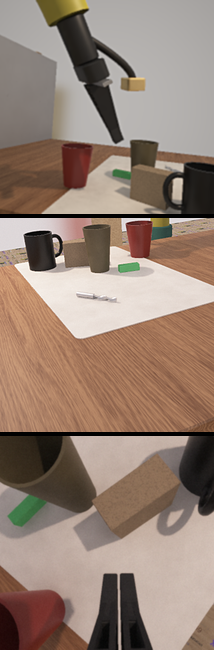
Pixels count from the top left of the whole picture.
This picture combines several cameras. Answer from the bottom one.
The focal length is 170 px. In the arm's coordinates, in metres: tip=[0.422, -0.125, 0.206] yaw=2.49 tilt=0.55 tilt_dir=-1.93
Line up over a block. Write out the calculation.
Block: at (26, 510)
Where the gripper would land: (135, 572)
Offset right in the picture ≈ -0.143 m
Offset up in the picture ≈ 0.083 m
Picture right, in the arm's axes = (cos(yaw), sin(yaw)) = (cos(2.49), sin(2.49)) = (-0.795, 0.606)
Picture up, in the arm's axes = (-sin(yaw), cos(yaw)) = (-0.606, -0.795)
Move = offset right · picture right + offset up · picture up = -0.143 · (-0.795, 0.606) + 0.083 · (-0.606, -0.795) = (0.063, -0.153) m
Target = tip + move = (0.422, -0.125) + (0.063, -0.153) = (0.485, -0.278) m
Length of the move = √(0.063² + (-0.153)²) = 0.165 m
Lined up already (within 0.02 m)? 0.165 ≥ 0.02, so no
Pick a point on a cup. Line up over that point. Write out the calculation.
Cup: at (27, 614)
Where the gripper would land: (135, 572)
Offset right in the picture ≈ -0.088 m
Offset up in the picture ≈ -0.030 m
Picture right, in the arm's axes = (cos(yaw), sin(yaw)) = (cos(2.49), sin(2.49)) = (-0.795, 0.606)
Picture up, in the arm's axes = (-sin(yaw), cos(yaw)) = (-0.606, -0.795)
Move = offset right · picture right + offset up · picture up = -0.088 · (-0.795, 0.606) + (-0.030) · (-0.606, -0.795) = (0.088, -0.029) m
Target = tip + move = (0.422, -0.125) + (0.088, -0.029) = (0.510, -0.154) m
Length of the move = √(0.088² + (-0.029)²) = 0.093 m
Lined up already (within 0.02 m)? 0.093 ≥ 0.02, so no
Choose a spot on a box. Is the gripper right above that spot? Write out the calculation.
Box: at (138, 496)
Where the gripper would land: (135, 572)
Offset right in the picture ≈ 0.009 m
Offset up in the picture ≈ 0.071 m
Picture right, in the arm's axes = (cos(yaw), sin(yaw)) = (cos(2.49), sin(2.49)) = (-0.795, 0.606)
Picture up, in the arm's axes = (-sin(yaw), cos(yaw)) = (-0.606, -0.795)
Move = offset right · picture right + offset up · picture up = 0.009 · (-0.795, 0.606) + 0.071 · (-0.606, -0.795) = (-0.050, -0.051) m
Target = tip + move = (0.422, -0.125) + (-0.050, -0.051) = (0.372, -0.176) m
Length of the move = √((-0.050)² + (-0.051)²) = 0.071 m
Lined up (within 0.02 m)? 0.071 ≥ 0.02, so no
